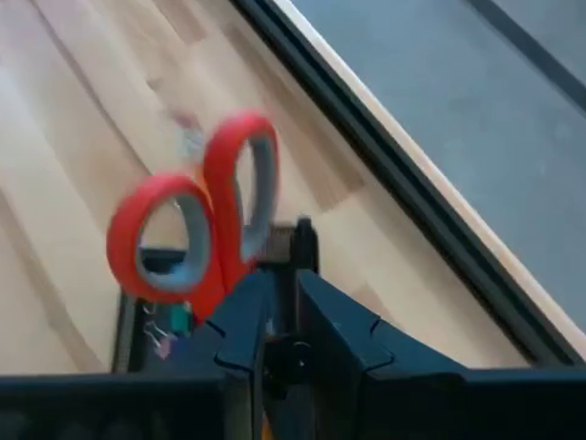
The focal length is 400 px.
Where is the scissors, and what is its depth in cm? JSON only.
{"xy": [226, 242], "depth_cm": 13.4}
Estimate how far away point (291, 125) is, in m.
0.30
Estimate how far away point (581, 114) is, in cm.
129.4
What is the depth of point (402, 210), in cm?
28.1
